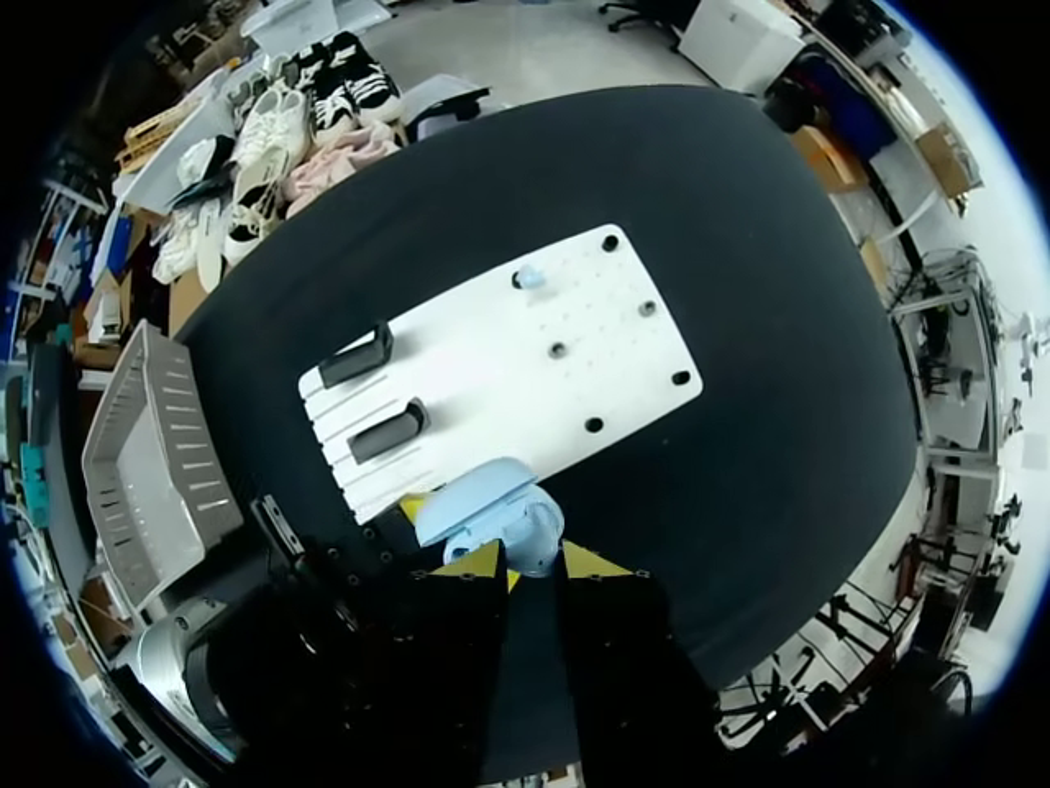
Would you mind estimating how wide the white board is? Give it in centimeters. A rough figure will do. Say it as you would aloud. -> Sixteen centimetres.
